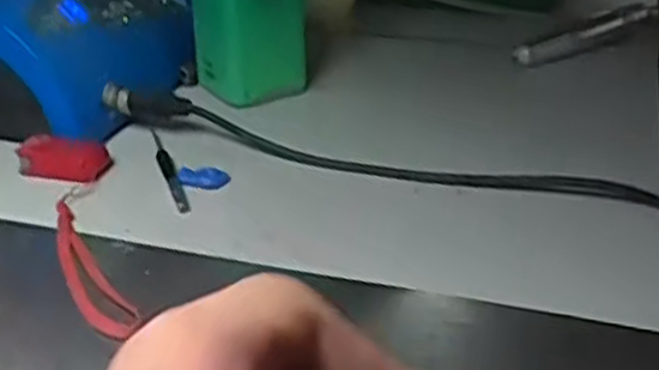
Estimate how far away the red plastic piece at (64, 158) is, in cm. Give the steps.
Opposite edges: (16, 151), (111, 164)
Actual size ≈ 5.1 cm
Size in the image = √((111 − 16)² + (164 − 151)²) = 96 px
Focal length ≈ 870 px
Distance = focal length × actual size ÷ size in the image = 870 × 5.1 ÷ 96 = 46.2 cm
